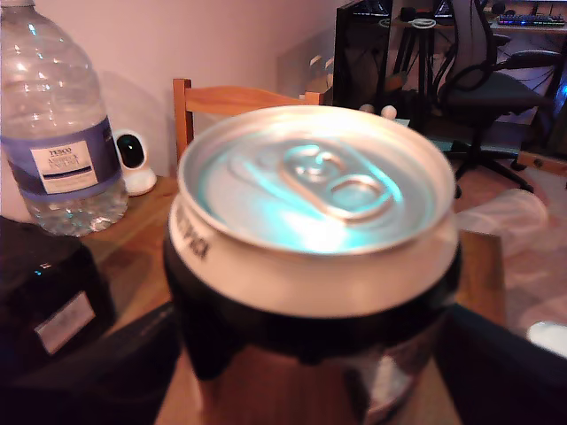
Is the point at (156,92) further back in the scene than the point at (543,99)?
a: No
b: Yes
a

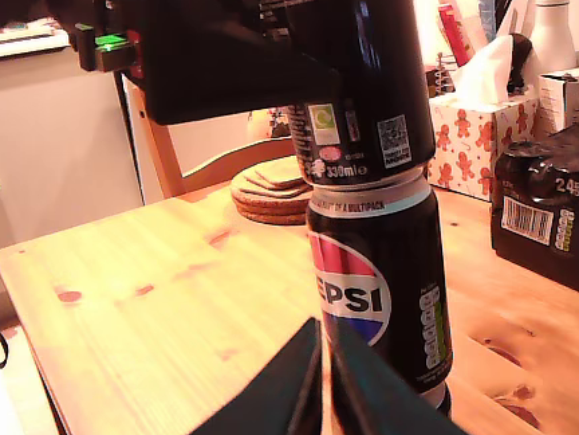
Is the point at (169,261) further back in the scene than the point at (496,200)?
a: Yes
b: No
a

